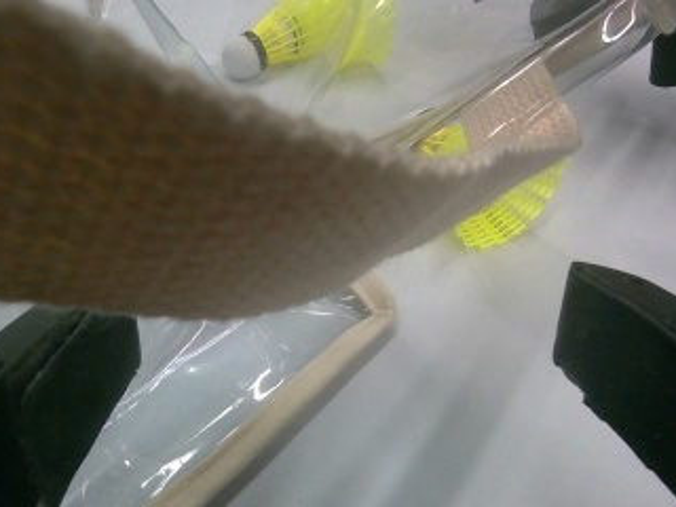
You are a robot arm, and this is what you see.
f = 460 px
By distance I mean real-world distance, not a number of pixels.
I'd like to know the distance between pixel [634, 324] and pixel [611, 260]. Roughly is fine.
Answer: From pixel [634, 324] to pixel [611, 260] it is 0.18 m.
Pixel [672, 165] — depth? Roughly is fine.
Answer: The z-distance from the camera to pixel [672, 165] is 0.31 m.
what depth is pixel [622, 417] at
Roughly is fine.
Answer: The estimated depth of pixel [622, 417] from the camera is 0.08 m.
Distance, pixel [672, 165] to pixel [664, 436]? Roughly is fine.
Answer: The real-world distance between pixel [672, 165] and pixel [664, 436] is approximately 0.30 m.
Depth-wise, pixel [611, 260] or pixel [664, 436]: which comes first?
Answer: Weighing pixel [611, 260] against pixel [664, 436] for camera distance, the nearer is pixel [664, 436].
